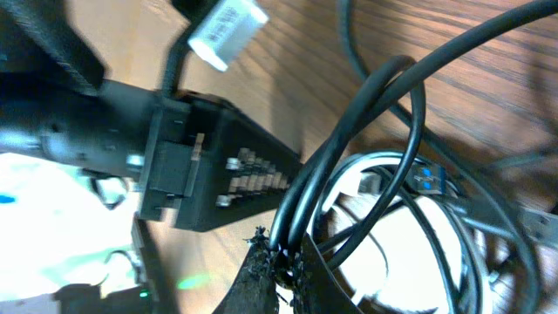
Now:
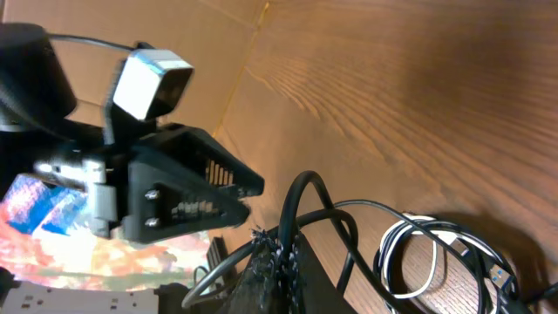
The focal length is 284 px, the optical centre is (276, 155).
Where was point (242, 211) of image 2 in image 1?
moved
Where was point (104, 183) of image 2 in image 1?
moved
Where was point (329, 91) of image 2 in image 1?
hidden
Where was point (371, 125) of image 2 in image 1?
[270, 54]
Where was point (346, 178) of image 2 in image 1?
hidden
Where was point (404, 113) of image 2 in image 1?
[307, 31]
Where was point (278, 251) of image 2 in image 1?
on the gripper
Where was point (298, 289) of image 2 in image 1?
on the gripper
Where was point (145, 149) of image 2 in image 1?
moved
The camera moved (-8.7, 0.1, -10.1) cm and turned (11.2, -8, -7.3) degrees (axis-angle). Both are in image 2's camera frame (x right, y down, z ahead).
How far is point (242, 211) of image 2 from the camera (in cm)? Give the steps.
Match in image 1: it moved, so can't triangulate
Depth ≈ 18.7 cm
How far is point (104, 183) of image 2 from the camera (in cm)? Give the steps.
Match in image 1: it moved, so can't triangulate
Depth ≈ 17.8 cm
